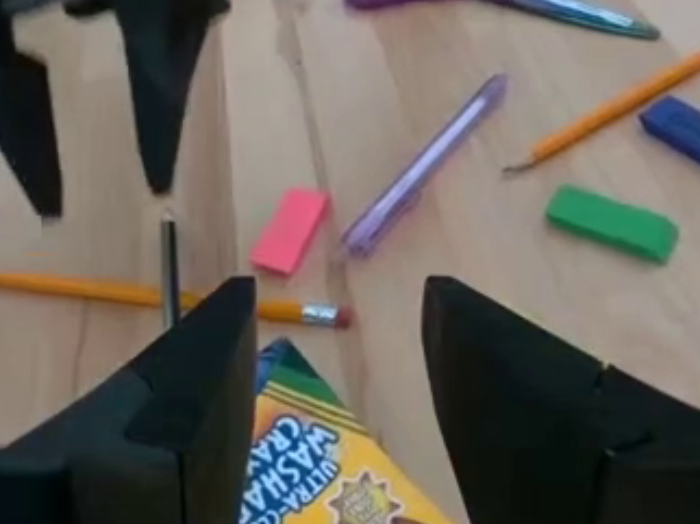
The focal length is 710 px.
1. Please find the distance between the purple pen at <427, 161> and the gripper's fingertips.
9.1 inches away.
2. How far is it from the fingertips to the yellow pencil at <135, 298>?
Around 8.5 inches, I'd say.
